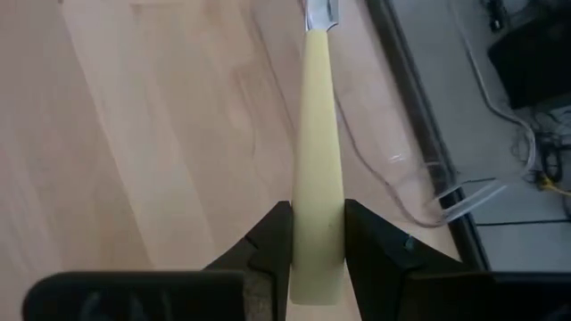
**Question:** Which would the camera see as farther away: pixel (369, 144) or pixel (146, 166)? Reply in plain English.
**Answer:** Pixel (369, 144) sits farther back.

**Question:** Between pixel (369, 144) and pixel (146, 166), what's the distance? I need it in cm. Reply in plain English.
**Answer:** Around 21.0 centimeters, point to point.

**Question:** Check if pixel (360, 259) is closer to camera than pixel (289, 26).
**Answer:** yes

